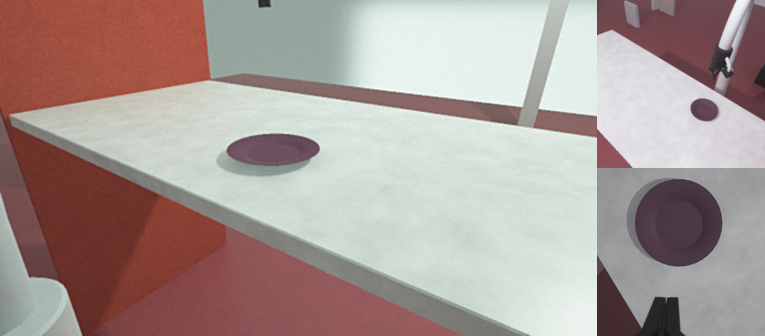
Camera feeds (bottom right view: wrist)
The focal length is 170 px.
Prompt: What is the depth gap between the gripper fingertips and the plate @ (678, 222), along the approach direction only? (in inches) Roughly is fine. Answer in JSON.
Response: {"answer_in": 9}

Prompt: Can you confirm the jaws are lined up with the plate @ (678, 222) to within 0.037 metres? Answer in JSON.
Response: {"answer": true}

